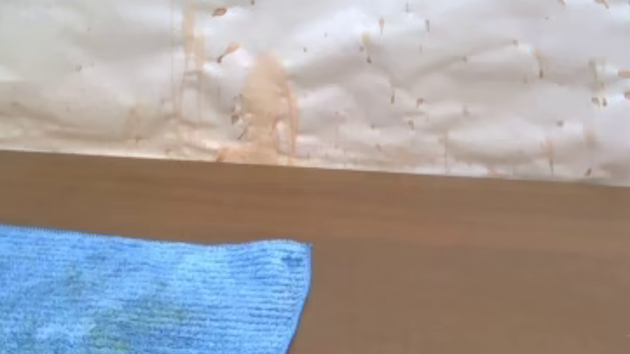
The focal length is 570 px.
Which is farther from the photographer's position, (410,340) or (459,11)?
(459,11)

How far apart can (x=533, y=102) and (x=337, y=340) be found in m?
0.35

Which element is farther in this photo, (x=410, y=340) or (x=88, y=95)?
(x=88, y=95)

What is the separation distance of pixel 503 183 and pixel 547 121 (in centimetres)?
7.8

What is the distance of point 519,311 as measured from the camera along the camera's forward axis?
1.318 ft

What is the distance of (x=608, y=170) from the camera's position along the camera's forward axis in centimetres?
60.5

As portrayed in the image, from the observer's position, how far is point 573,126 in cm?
59.3

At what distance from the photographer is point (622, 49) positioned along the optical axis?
0.56 metres

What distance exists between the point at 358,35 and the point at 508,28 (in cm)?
14.6

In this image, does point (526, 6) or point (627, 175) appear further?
point (627, 175)

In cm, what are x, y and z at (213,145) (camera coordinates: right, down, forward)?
(-11.2, -3.4, 63.9)

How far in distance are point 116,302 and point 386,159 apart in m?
0.34

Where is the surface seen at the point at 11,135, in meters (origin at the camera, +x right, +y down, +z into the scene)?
(-0.348, -0.047, 0.658)

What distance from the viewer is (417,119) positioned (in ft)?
1.99

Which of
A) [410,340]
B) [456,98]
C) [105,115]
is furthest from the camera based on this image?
[105,115]

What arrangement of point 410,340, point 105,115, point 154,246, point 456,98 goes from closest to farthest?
1. point 410,340
2. point 154,246
3. point 456,98
4. point 105,115

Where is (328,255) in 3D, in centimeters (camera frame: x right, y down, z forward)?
(1.2, 6.5, 46.5)

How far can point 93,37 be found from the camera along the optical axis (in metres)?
0.61

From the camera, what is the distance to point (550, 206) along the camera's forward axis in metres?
0.56

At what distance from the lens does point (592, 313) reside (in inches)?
15.79

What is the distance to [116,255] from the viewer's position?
0.45m

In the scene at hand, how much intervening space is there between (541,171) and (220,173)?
1.136 ft

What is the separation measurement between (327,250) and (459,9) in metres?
0.27
